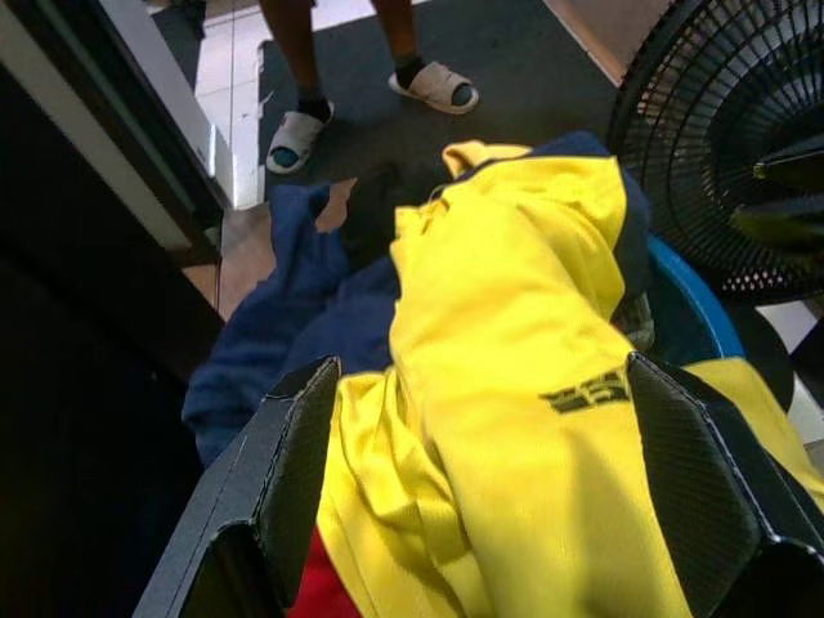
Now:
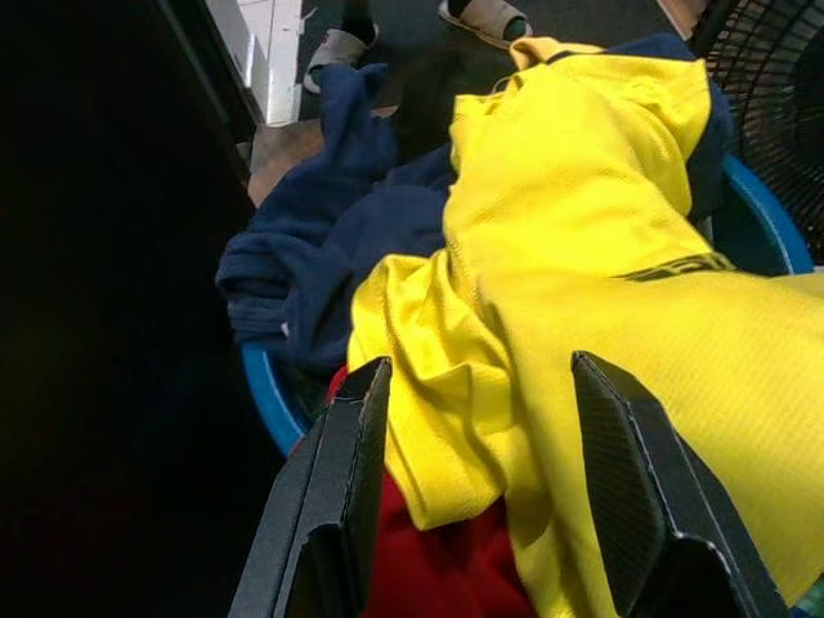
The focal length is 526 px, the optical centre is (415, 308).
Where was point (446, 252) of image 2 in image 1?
[395, 372]
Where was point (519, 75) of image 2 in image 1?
[447, 195]
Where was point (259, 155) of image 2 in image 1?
[229, 238]
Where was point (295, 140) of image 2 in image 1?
[262, 221]
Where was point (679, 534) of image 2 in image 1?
on the gripper
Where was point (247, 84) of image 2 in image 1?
[211, 173]
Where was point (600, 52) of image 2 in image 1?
[523, 155]
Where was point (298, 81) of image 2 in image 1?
[260, 163]
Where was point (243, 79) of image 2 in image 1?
[207, 168]
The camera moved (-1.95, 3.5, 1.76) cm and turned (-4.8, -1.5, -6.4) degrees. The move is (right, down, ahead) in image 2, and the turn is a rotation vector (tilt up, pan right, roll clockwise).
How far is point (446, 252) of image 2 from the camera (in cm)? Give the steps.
In image 1: (395, 372)
Lens distortion: small
Without the rotation = (395, 372) rotated by (4.8, 1.5, 6.4) degrees = (404, 326)
Disparity in y = 326 - 252 = 74 px
Pixels from centre = 326 - 308 = 18 px
Depth = (focal length * move down - pixels from centre * move ahead) / disparity = (526 * 3.5 - 18 * 1.76) / 74 = (1841 - 31.68) / 74 = 1809.32 / 74 = 24.5 cm
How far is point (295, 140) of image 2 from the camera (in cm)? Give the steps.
In image 1: (262, 221)
Lens distortion: small
Without the rotation = (262, 221) rotated by (4.8, 1.5, 6.4) degrees = (287, 160)
Disparity in y = 160 - 140 = 20 px
Pixels from centre = 160 - 308 = -148 px
Depth = (focal length * move down - pixels from centre * move ahead) / disparity = (526 * 3.5 - (-148) * 1.76) / 20 = (1841 - (-260.48)) / 20 = 2101.48 / 20 = 105.1 cm
